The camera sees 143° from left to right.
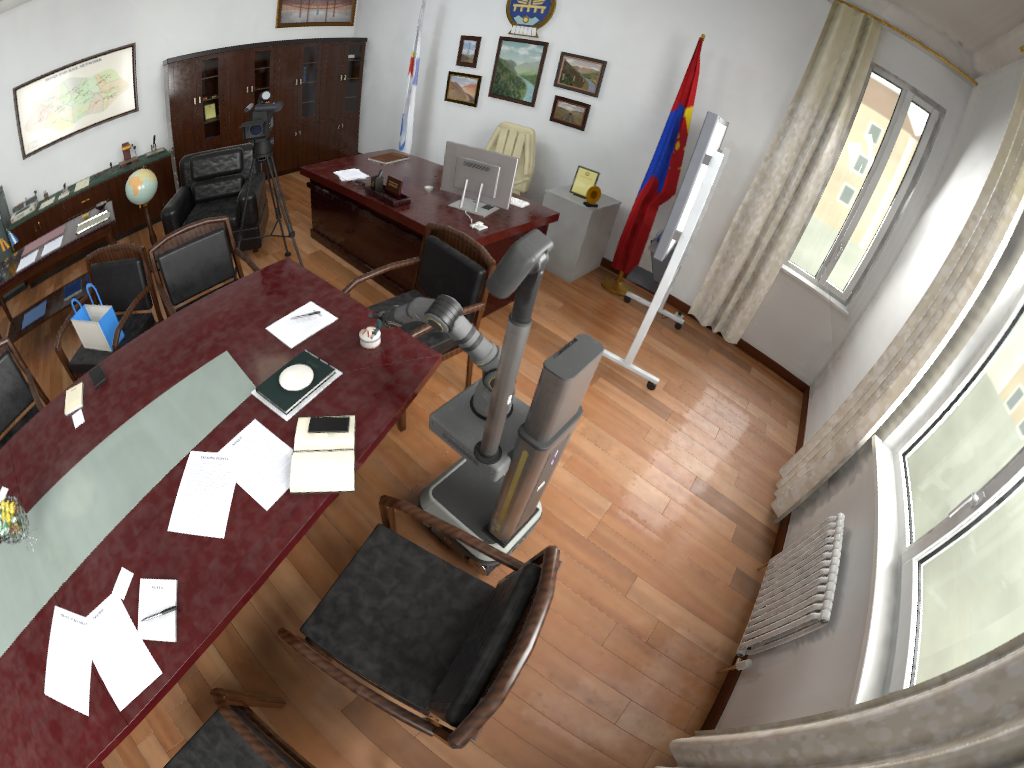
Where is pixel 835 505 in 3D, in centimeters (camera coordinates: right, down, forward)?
(173.6, 65.2, 164.8)

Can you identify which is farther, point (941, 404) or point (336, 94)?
point (336, 94)

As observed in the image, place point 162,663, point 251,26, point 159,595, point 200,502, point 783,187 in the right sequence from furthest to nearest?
1. point 251,26
2. point 783,187
3. point 200,502
4. point 159,595
5. point 162,663

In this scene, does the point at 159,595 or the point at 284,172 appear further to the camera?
the point at 284,172

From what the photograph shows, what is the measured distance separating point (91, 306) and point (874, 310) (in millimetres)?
5509

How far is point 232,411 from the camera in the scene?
3.964 ft

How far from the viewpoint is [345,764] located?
3.292ft

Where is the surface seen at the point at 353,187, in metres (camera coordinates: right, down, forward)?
(-1.235, -1.531, 2.773)

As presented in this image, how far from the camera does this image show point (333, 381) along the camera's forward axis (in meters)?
1.400

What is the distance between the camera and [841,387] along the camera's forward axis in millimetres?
2433

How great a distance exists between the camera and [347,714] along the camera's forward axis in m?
1.163

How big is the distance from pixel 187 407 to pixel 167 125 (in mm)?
5149

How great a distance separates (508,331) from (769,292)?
333.8 centimetres

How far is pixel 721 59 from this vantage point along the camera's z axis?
2.340m

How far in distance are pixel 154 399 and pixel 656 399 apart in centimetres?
293.3

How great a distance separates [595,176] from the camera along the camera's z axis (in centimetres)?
329.4

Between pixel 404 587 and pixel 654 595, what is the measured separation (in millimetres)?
1278

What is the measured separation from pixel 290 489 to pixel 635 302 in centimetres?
344.1

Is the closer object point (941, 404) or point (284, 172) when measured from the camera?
point (941, 404)

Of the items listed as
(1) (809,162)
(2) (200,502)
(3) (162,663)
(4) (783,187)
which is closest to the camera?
(3) (162,663)

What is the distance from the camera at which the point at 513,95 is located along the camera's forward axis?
12.110 ft

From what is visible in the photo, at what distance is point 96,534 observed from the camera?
744 mm

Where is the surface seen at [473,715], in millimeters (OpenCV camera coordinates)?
(-79, 683, 648)
